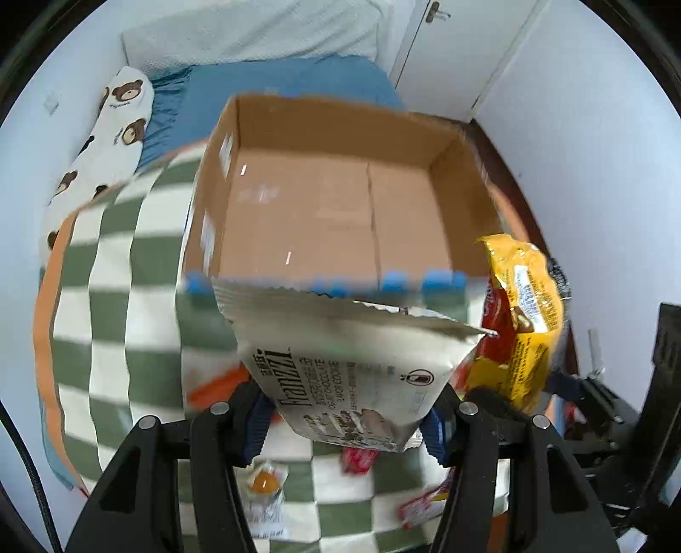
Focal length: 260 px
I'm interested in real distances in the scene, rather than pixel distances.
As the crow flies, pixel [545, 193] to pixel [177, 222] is 78.8 inches.
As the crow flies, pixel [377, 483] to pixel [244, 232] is 14.5 inches.
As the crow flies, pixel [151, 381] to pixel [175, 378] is 1.4 inches.
